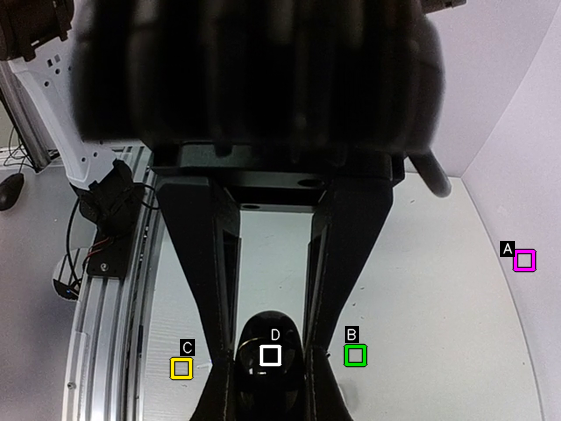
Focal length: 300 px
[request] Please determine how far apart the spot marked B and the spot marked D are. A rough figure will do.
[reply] 39cm
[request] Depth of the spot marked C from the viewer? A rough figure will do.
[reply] 37cm
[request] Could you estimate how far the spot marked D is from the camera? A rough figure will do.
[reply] 8cm
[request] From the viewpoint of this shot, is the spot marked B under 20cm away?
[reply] no
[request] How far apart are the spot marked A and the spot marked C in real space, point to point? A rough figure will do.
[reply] 69cm
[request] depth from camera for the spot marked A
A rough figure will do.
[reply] 49cm
